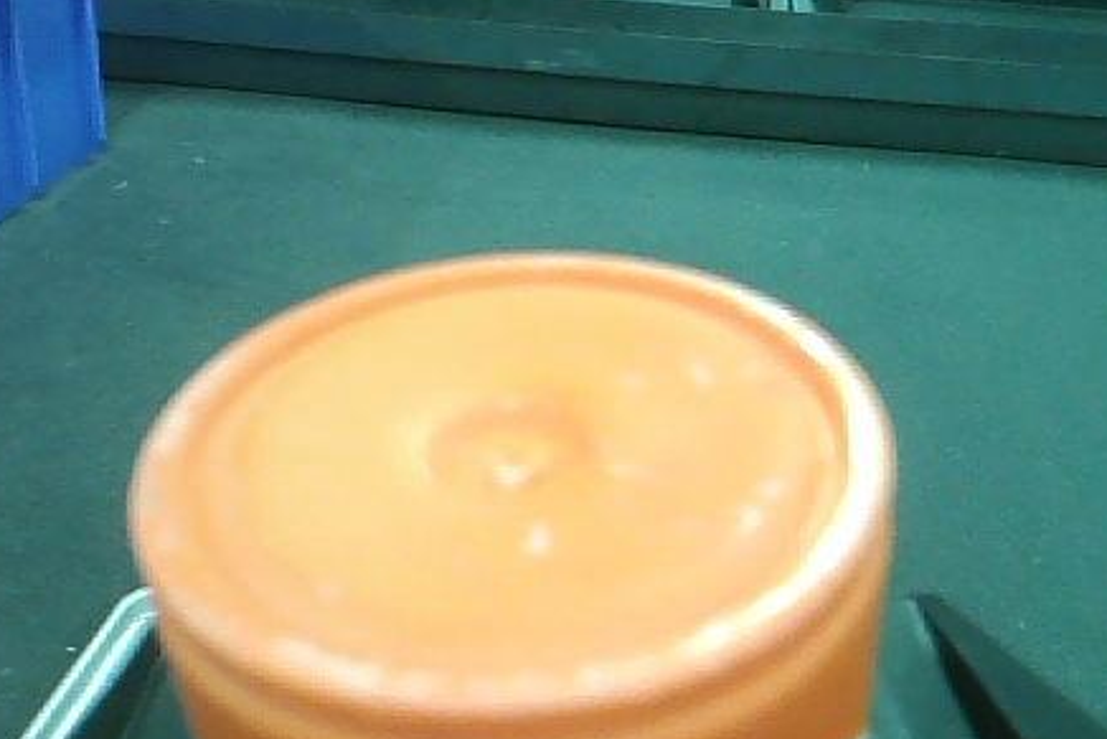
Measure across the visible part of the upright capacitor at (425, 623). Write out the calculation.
Real span ≈ 4.2 cm
Endpoints: (161, 623), (879, 623)
Span in the image = 879 − 161 = 718 px
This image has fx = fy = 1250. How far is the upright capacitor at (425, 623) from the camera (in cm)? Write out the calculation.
Depth = focal length × real span ÷ span in the image = 1250 × 4.2 ÷ 718 = 7.3 cm
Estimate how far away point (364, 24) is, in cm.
108.6
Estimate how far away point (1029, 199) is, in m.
0.96
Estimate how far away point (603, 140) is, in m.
1.05
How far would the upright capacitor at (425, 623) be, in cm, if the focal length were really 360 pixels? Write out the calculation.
Depth = focal length × real span ÷ span in the image = 360 × 4.2 ÷ 718 = 2.1 cm
